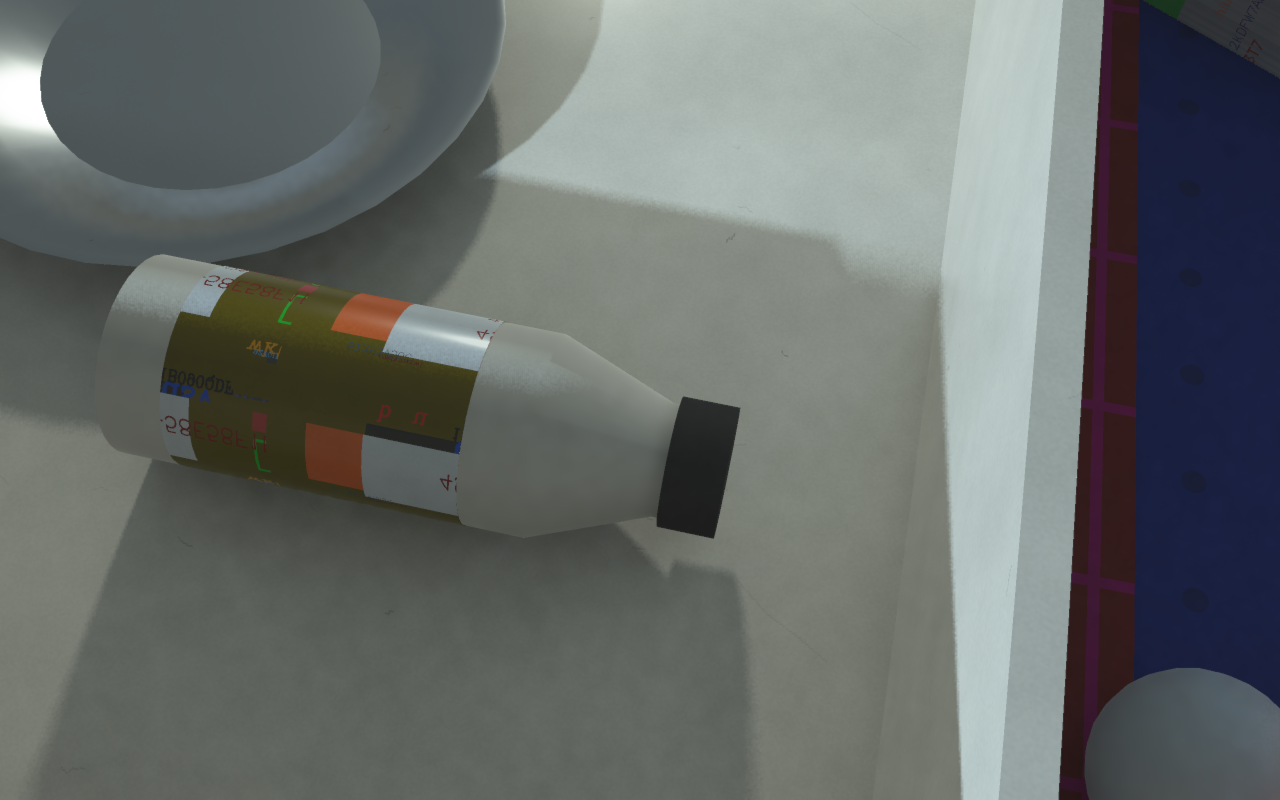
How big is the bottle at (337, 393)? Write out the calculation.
True span ≈ 13.8 cm
Opposite edges: (100, 345), (727, 473)
Span in pixels = √((727 - 100)² + (473 - 345)²) = 640 px
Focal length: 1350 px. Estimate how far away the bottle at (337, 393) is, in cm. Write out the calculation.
Distance = focal length × true span / span in pixels = 1350 × 13.8 / 640 = 29.1 cm
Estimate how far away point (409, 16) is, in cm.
39.7
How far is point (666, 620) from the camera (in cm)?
30.9
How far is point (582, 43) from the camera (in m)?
0.41
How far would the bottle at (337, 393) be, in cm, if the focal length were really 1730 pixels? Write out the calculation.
Distance = focal length × true span / span in pixels = 1730 × 13.8 / 640 = 37.3 cm
